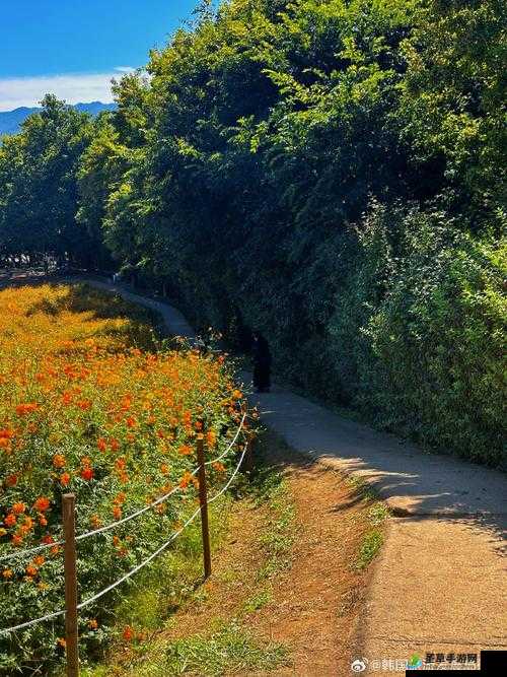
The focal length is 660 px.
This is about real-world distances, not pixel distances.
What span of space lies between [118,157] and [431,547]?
1337 inches

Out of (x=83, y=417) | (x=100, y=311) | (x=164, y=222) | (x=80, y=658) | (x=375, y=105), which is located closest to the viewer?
(x=80, y=658)

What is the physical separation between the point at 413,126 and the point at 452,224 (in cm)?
260

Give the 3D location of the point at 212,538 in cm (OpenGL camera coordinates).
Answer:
(-47, -230, -756)

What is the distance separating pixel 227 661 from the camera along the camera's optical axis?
4508mm

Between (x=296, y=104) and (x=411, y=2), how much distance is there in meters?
3.67

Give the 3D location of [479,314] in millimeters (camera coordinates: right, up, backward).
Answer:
(2890, 312, -8406)

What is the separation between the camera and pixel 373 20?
16781 millimetres

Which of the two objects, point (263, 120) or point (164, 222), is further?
point (164, 222)

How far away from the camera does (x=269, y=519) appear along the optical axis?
821 centimetres

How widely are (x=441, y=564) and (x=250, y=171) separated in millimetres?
13840

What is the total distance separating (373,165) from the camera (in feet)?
48.0

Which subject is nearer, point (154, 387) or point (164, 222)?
point (154, 387)

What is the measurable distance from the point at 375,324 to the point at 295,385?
689 cm

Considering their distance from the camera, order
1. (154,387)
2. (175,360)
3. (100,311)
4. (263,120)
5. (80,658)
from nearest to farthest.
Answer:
(80,658), (154,387), (175,360), (263,120), (100,311)

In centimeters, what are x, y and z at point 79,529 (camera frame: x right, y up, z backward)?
(-149, -163, -561)

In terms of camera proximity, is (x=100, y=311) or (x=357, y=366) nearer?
(x=357, y=366)

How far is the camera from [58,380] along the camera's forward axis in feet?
27.4

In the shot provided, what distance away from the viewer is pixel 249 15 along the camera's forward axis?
20.8 metres

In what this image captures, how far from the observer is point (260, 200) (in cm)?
1761

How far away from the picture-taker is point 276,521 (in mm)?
7953

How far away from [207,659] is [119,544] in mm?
1437

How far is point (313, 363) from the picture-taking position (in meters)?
16.3
